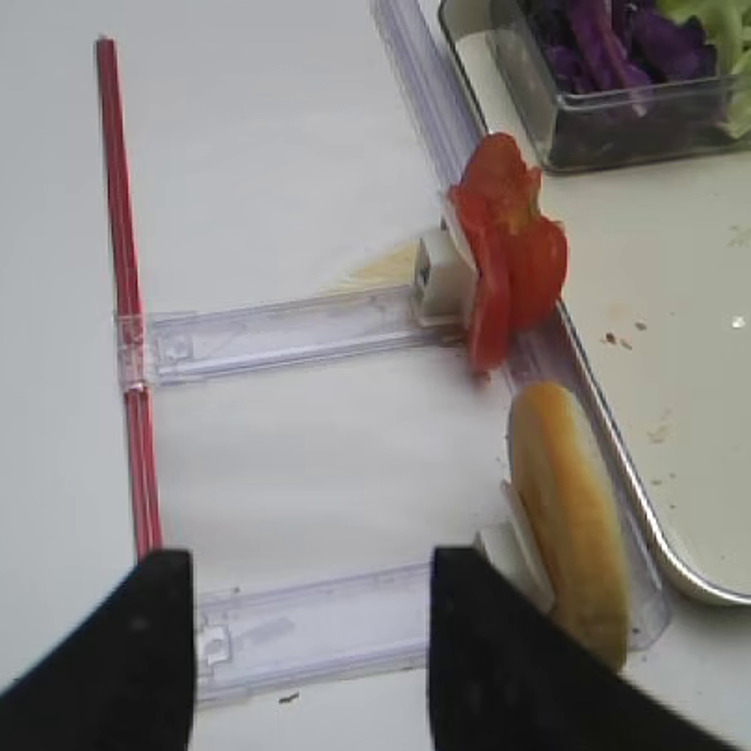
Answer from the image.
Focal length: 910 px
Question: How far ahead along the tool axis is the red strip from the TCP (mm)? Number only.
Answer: 222

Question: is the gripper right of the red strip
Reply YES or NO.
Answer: YES

